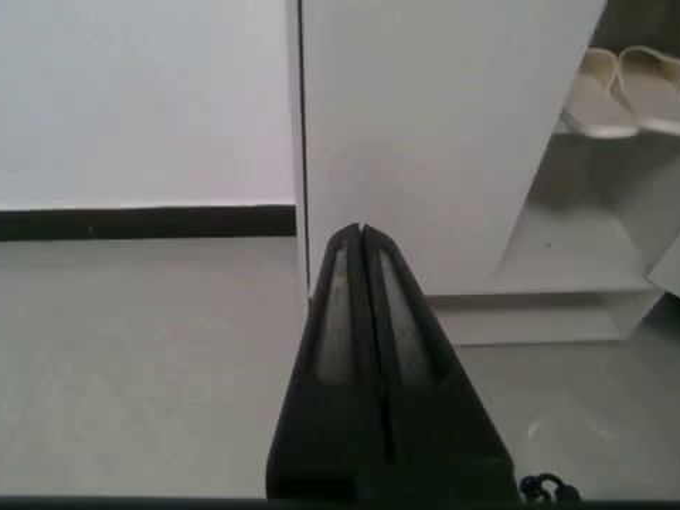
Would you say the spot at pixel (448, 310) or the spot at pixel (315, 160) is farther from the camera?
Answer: the spot at pixel (448, 310)
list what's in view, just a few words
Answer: Black gripper, white cabinet, pale slippers, wall, dark baseboard, floor
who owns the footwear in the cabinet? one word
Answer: Unknown
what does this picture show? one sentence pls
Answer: A black gripper points toward a white cabinet standing on a light floor, with pale slippers on a shelf at the right.
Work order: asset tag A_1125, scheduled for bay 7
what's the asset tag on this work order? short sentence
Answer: The asset tag is A_1125.
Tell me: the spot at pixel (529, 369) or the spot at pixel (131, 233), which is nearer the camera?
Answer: the spot at pixel (529, 369)
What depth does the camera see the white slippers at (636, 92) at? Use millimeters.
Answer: 599 millimeters
